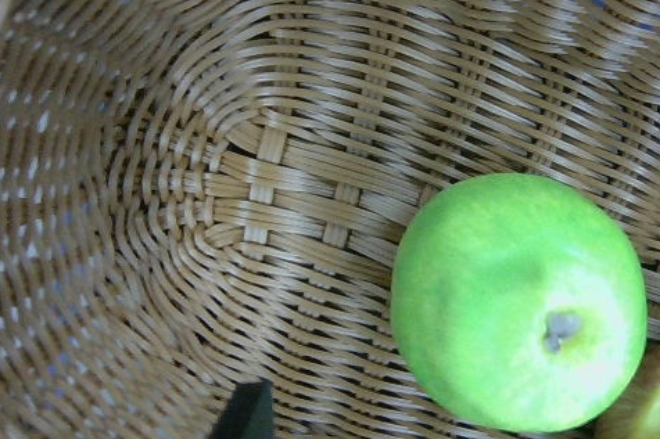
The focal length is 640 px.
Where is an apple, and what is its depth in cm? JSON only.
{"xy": [517, 292], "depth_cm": 18.0}
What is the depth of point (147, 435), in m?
0.225
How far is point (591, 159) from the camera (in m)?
0.252
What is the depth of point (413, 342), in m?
0.197
